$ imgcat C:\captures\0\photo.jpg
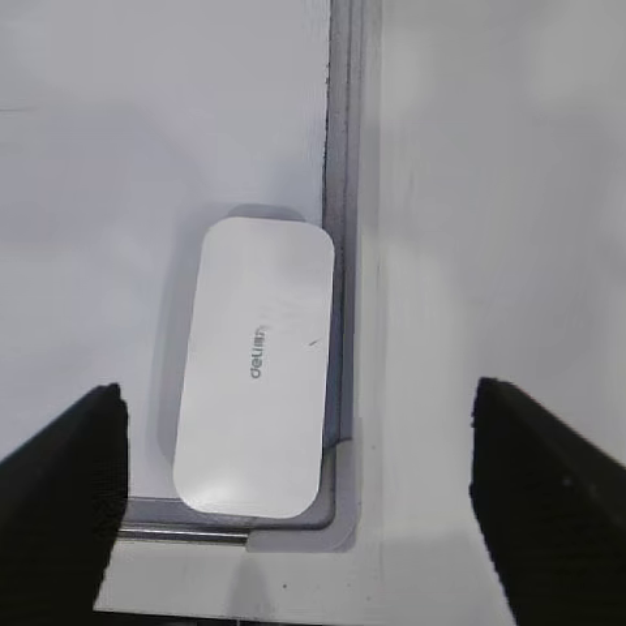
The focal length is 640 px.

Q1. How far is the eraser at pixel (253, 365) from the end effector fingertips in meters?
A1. 0.157 meters

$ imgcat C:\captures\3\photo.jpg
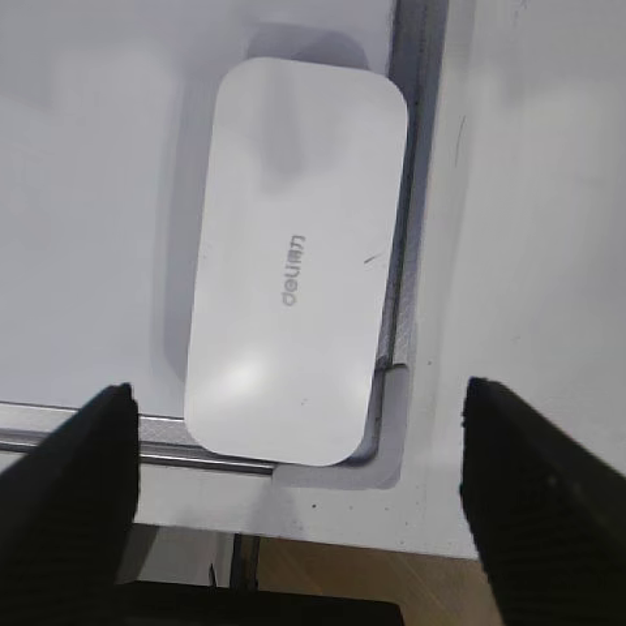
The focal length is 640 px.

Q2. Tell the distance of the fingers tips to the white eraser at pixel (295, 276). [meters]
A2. 0.090 meters

